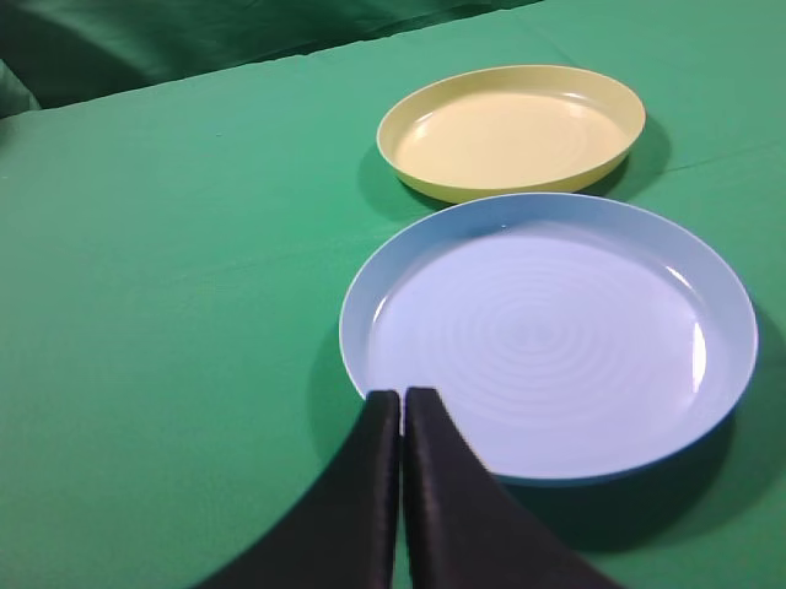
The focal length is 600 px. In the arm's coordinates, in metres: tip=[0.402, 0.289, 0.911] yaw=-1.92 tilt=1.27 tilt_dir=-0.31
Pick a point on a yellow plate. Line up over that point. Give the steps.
Yellow plate: at (512, 130)
Spot straight below the gripper: below the image
Error right in the image ≈ 0.076 m
Error up in the image ≈ 0.383 m
Image right, in the arm's axes = (cos(yaw), sin(yaw)) = (cos(-1.92), sin(-1.92)) = (-0.342, -0.940)
Image up, in the arm's axes = (-sin(yaw), cos(yaw)) = (0.940, -0.342)
Move = error right × image right + error up × image up = 0.076 × (-0.342, -0.940) + 0.383 × (0.940, -0.342) = (0.334, -0.202) m
Target = tip + move = (0.402, 0.289) + (0.334, -0.202) = (0.736, 0.087) m
Distance to move = √(0.334² + (-0.202)²) = 0.390 m
Lined up already (within 0.02 m)? 0.390 ≥ 0.02, so no
